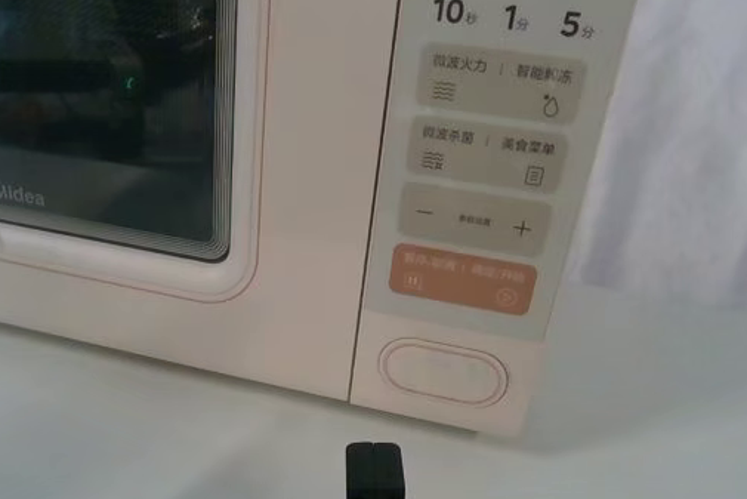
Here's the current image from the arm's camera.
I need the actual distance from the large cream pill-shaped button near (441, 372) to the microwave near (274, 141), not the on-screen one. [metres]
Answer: Approx. 0.125 metres
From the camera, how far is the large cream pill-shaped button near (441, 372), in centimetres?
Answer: Approx. 26.3 centimetres
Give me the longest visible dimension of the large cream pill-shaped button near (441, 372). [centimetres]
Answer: Approx. 5.7 centimetres
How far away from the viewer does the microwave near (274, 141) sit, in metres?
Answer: Approx. 0.241 metres
